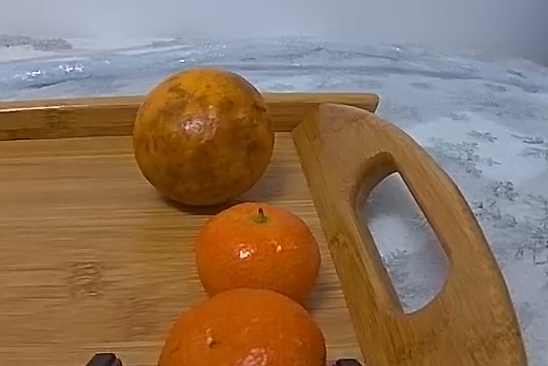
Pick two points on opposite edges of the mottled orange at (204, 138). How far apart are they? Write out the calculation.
True span ≈ 5.3 cm
Edges: (134, 157), (271, 120)
Span in pixels = √((271 - 134)² + (157 - 120)²) = 142 px
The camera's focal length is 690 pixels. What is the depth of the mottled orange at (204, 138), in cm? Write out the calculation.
Depth = focal length · true span / span in pixels = 690 · 5.3 / 142 = 25.8 cm
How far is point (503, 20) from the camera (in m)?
0.682
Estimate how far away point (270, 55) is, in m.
0.511
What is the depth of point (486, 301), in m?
0.166
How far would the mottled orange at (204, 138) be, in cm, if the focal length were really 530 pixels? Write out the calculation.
Depth = focal length · true span / span in pixels = 530 · 5.3 / 142 = 19.8 cm
